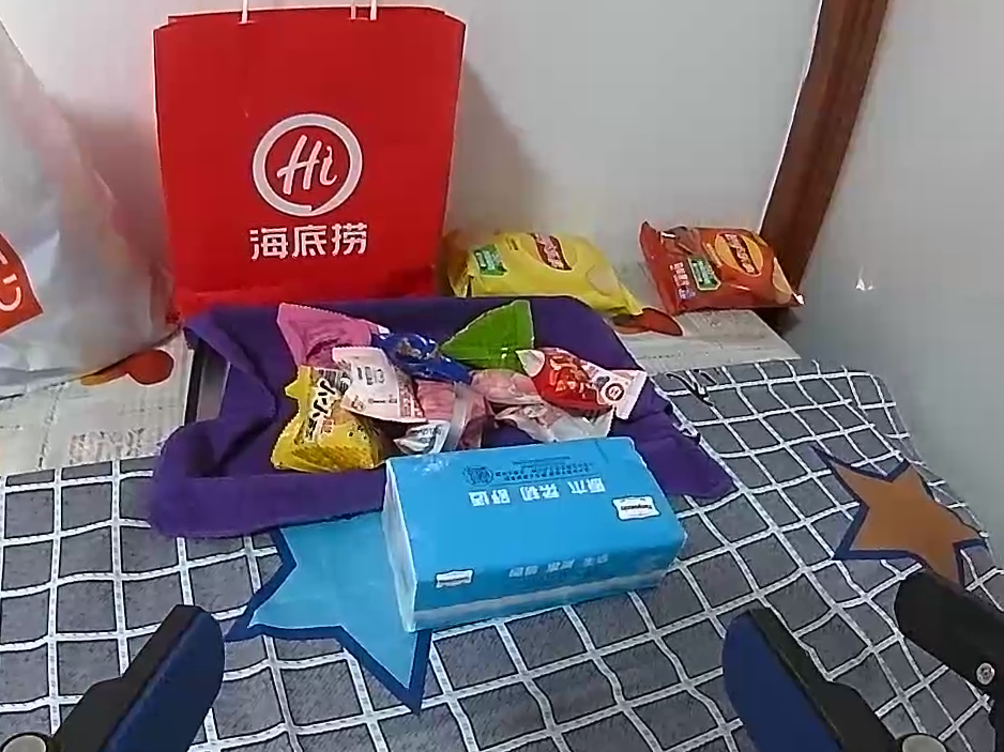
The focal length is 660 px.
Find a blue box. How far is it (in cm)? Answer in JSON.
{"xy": [499, 531], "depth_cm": 33.9}
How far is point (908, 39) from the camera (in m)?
0.510
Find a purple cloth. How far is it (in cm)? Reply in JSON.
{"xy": [214, 482], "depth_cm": 36.6}
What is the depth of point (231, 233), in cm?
48.1
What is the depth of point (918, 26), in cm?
48.9
